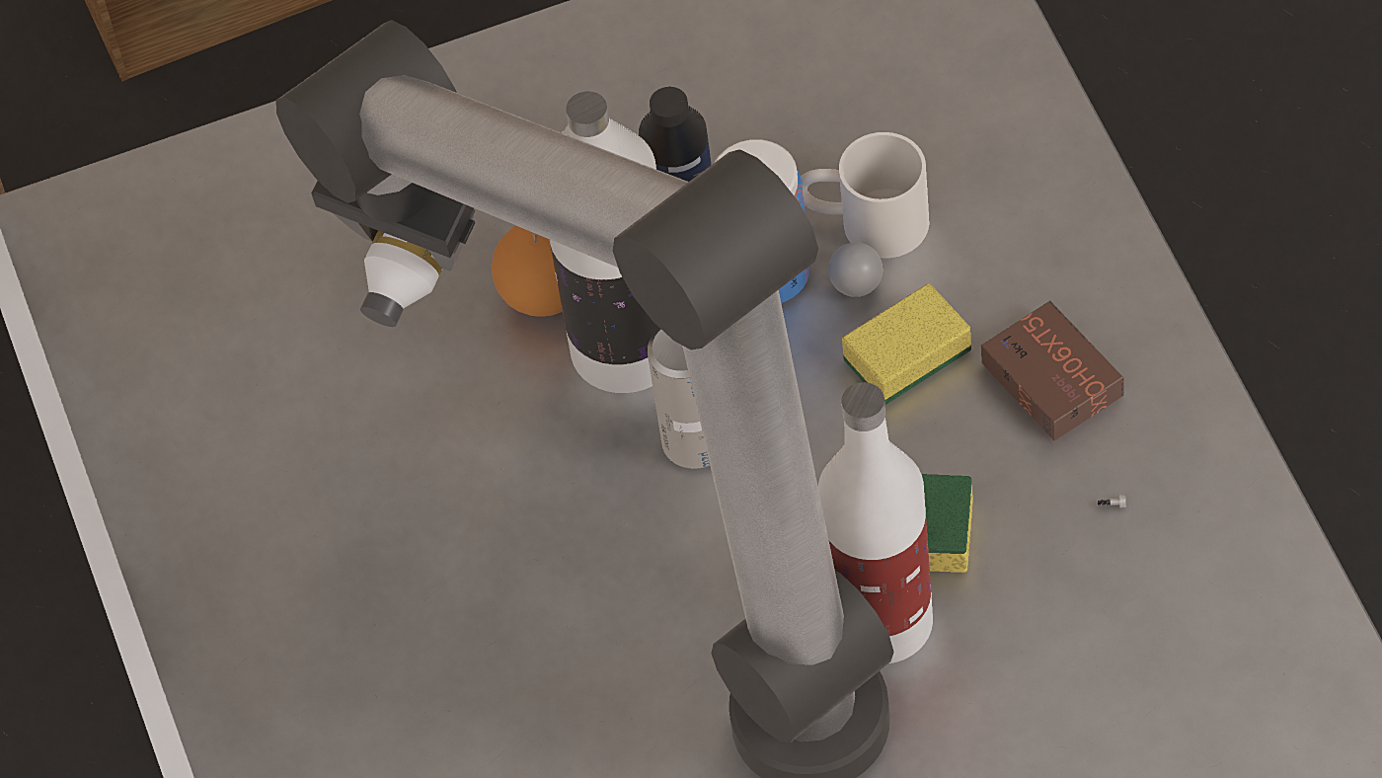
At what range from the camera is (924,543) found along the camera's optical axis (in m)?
3.230

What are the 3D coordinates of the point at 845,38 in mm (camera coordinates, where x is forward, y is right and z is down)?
(3653, 127, -288)

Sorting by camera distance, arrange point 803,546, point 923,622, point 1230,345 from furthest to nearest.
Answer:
point 1230,345 → point 923,622 → point 803,546

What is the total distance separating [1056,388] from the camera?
3.416m

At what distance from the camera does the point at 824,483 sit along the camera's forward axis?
318.1 centimetres

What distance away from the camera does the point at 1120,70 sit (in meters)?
4.388

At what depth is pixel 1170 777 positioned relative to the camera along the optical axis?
3253 mm

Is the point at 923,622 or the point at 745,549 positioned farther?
the point at 923,622

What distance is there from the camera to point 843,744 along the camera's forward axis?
3250mm

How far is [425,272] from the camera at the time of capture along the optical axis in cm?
334.5

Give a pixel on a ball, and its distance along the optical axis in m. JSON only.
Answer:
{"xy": [855, 270], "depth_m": 3.477}

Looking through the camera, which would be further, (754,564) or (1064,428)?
(1064,428)

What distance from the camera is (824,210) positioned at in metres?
3.533

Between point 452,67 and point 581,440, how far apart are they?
388mm

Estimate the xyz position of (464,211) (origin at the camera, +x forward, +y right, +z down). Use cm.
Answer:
(325.5, -16.6, -12.9)

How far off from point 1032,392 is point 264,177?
2.186 ft

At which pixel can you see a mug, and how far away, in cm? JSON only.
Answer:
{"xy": [878, 193], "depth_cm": 355.9}

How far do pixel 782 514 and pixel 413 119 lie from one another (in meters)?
0.368

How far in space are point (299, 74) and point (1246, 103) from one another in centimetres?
94.3
